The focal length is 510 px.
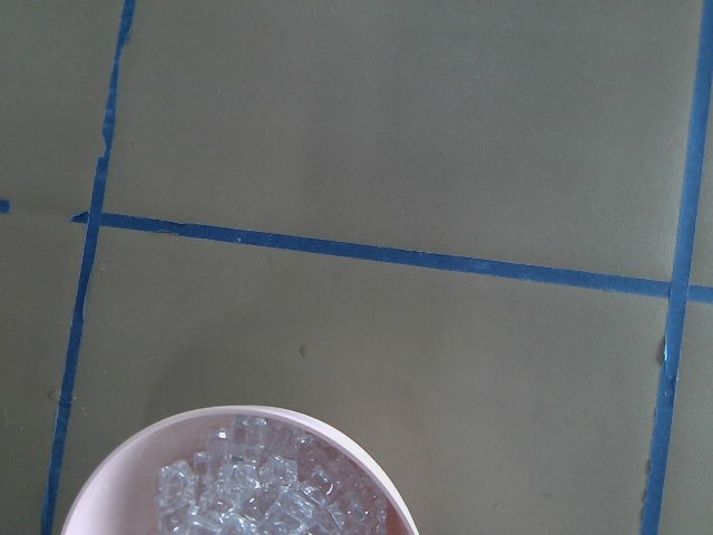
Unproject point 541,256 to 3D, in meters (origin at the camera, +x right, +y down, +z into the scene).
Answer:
(0.120, -0.006, 0.336)

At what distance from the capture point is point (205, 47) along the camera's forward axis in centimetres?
37.6

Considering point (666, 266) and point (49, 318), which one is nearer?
point (666, 266)

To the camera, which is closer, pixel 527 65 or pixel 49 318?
pixel 527 65

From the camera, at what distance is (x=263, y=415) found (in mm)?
262

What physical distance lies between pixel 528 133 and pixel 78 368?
1.179 ft

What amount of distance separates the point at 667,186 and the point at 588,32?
4.46 inches

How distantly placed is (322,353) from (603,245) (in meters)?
0.197

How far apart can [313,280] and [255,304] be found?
0.147 ft

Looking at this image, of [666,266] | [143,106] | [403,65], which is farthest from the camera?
[143,106]

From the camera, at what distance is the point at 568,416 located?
0.329 meters

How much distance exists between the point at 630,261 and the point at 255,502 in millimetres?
277

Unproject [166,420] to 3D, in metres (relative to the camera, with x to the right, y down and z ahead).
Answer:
(-0.098, 0.080, 0.265)

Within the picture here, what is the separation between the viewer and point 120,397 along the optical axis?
37.2 centimetres

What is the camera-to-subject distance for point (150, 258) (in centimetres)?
37.4

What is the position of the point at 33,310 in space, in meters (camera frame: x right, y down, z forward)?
(-0.243, 0.033, 0.385)

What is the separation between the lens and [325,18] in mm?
365

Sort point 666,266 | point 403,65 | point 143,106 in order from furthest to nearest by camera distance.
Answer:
point 143,106 > point 403,65 > point 666,266

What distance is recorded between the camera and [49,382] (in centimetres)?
38.1

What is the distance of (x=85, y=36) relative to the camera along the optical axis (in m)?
0.391

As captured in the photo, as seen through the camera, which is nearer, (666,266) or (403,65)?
(666,266)

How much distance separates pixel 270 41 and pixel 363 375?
0.245 m

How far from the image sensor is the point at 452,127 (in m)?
0.348
